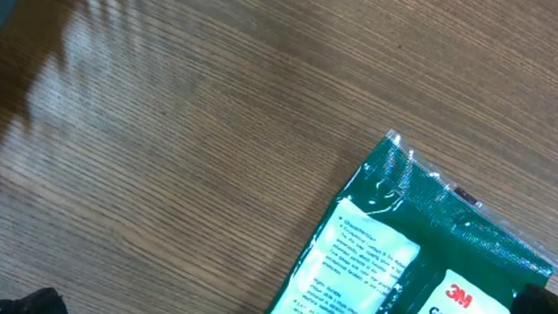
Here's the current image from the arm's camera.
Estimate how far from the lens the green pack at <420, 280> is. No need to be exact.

Approximately 232 millimeters

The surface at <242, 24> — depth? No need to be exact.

Approximately 241 millimeters

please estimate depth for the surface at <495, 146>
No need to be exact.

Approximately 257 millimeters

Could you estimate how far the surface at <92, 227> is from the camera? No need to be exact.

Approximately 225 millimeters

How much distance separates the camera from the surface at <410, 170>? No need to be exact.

Approximately 240 millimeters

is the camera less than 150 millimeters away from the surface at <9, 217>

No

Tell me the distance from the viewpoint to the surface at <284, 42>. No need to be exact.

Approximately 243 millimeters

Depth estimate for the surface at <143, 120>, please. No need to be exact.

Approximately 231 millimeters

